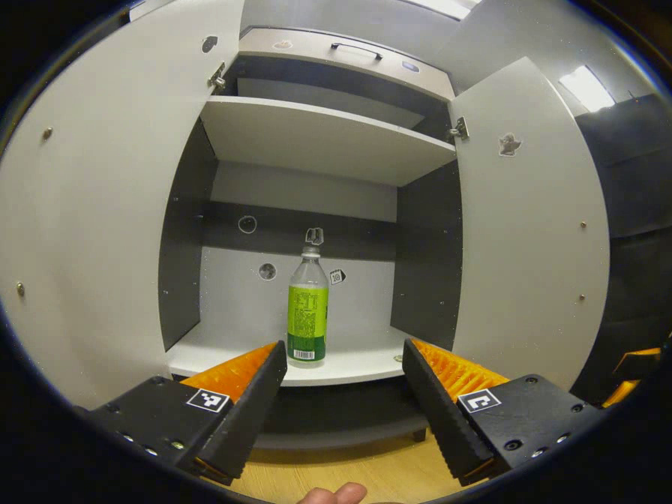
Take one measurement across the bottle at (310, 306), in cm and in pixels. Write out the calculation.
Actual size ≈ 5.5 cm
Edges: (288, 305), (327, 307)
Apparent size = sqrt((327 - 288)^2 + (307 - 305)^2) = 39 px
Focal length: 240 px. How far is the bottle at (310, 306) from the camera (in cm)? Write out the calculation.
Depth = focal length * actual size / apparent size = 240 * 5.5 / 39 = 33.8 cm
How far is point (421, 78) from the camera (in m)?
0.409
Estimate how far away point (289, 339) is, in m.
0.318
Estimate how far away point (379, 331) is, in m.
0.585
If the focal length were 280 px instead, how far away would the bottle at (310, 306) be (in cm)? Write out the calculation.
Depth = focal length * actual size / apparent size = 280 * 5.5 / 39 = 39.5 cm
